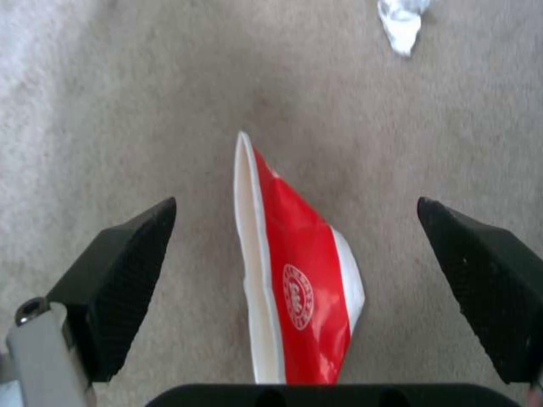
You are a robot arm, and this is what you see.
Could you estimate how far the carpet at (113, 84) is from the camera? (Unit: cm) 33.2 centimetres.
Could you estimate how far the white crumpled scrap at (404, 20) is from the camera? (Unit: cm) 29.4 centimetres.
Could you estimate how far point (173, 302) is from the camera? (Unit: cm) 27.4 centimetres.
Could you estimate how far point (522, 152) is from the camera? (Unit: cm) 26.4 centimetres.
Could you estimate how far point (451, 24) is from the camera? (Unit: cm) 29.3 centimetres.
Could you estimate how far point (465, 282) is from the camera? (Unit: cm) 9.2 centimetres.
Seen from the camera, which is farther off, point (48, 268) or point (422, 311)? Point (48, 268).
